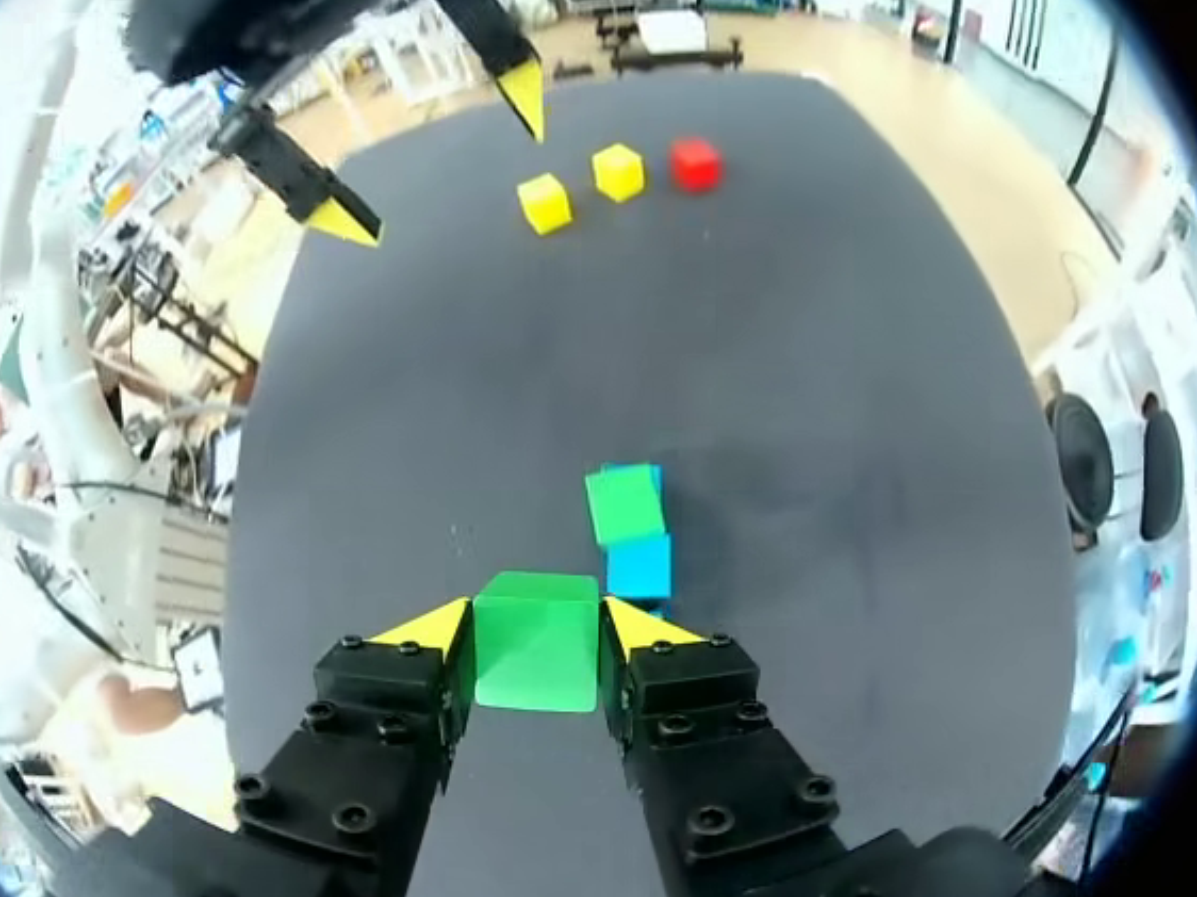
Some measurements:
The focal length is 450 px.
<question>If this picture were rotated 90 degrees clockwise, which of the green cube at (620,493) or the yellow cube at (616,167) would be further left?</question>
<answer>the green cube</answer>
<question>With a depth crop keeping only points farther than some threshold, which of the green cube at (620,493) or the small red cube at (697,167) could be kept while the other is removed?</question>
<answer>the small red cube</answer>
